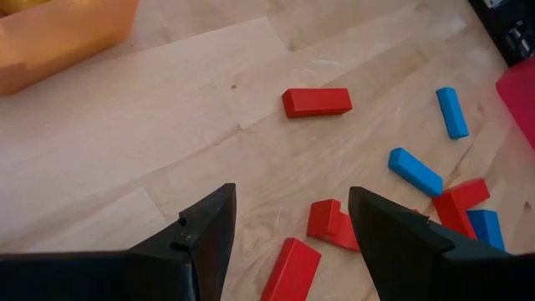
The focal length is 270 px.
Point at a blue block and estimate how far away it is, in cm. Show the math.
Location: (405, 165)
Opposite edges: (409, 182), (423, 163)
Size in pixels = √((423 - 409)² + (182 - 163)²) = 24 px
Physical size ≈ 2.8 cm
Depth = focal length · physical size / size in pixels = 270 · 2.8 / 24 = 31.5 cm
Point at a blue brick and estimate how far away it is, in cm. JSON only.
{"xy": [483, 217], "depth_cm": 32.5}
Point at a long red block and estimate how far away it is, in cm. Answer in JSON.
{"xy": [329, 228], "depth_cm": 22.2}
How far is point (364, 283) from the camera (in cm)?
25.3
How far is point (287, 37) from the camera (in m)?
0.296
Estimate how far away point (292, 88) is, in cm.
26.0
